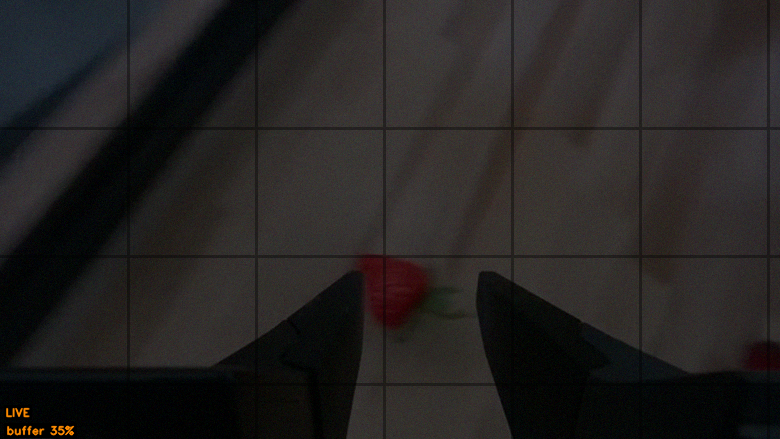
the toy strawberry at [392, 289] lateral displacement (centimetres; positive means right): -1.0
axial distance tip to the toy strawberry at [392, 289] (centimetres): 6.0
